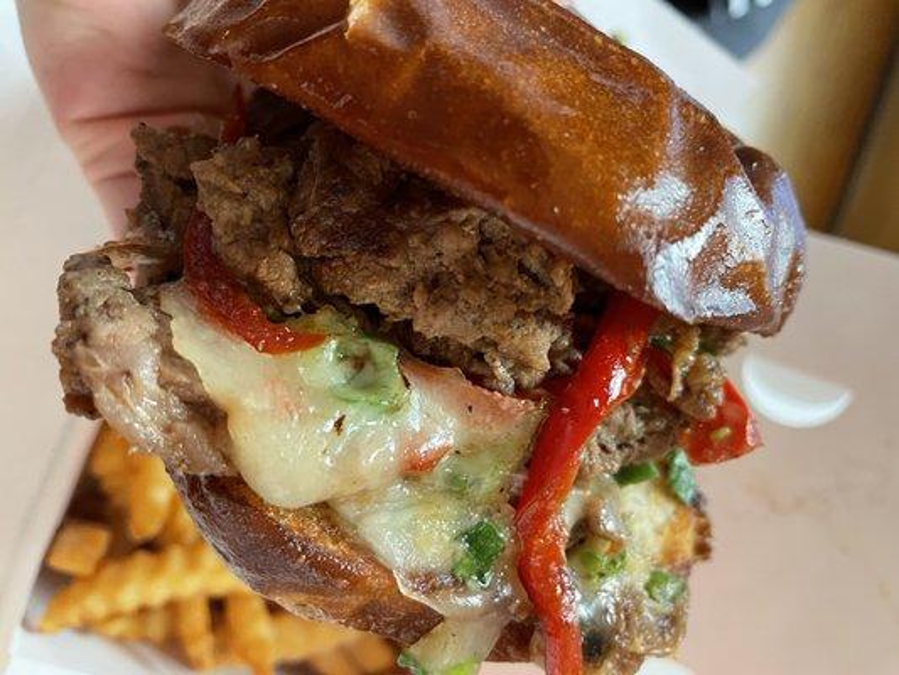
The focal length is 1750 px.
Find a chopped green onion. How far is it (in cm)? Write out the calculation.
Position in the image: (479, 552)
Endpoints: (469, 583), (489, 522)
Size in pixels = √((489 − 469)² + (583 − 522)²) = 64 px
Real size ≈ 1.0 cm
Distance from the camera = focal length × real size / size in pixels = 1750 × 1.0 / 64 = 27.3 cm
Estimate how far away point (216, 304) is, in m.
0.271
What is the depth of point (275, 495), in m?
0.273
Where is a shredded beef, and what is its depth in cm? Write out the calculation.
Position in the image: (393, 255)
Endpoints: (135, 139), (717, 397)
Size in pixels = √((717 − 135)² + (397 − 139)²) = 637 px
Real size ≈ 9.9 cm
Distance from the camera = focal length × real size / size in pixels = 1750 × 9.9 / 637 = 27.2 cm
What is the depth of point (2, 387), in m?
0.394
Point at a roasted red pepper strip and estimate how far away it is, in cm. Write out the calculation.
Position in the image: (233, 296)
Endpoints: (184, 233), (284, 353)
Size in pixels = √((284 − 184)² + (353 − 233)²) = 156 px
Real size ≈ 2.4 cm
Distance from the camera = focal length × real size / size in pixels = 1750 × 2.4 / 156 = 26.9 cm
